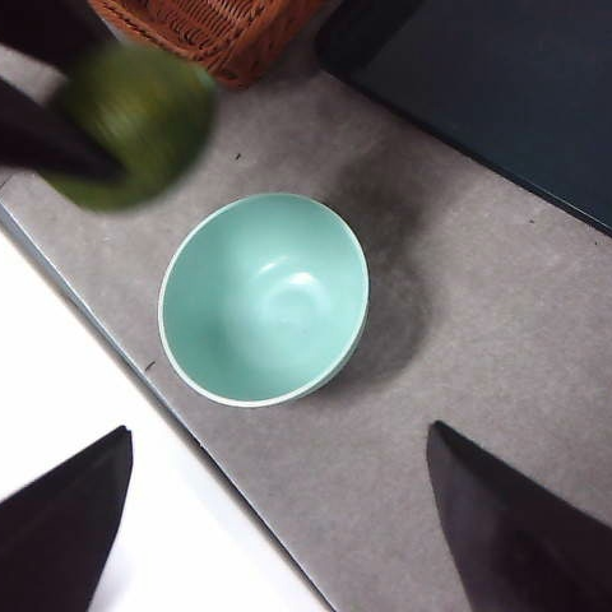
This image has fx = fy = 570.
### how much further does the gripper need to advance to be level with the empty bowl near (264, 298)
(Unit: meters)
Around 0.232 m.

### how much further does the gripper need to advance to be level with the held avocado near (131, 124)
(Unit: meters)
Around 0.062 m.

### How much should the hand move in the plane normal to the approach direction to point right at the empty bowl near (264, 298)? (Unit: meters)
Left by 0.010 m / down by 0.055 m.

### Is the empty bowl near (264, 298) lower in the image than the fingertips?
No.

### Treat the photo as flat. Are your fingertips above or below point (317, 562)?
Above.

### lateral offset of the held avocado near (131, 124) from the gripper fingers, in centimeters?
Left by 4.1 cm.

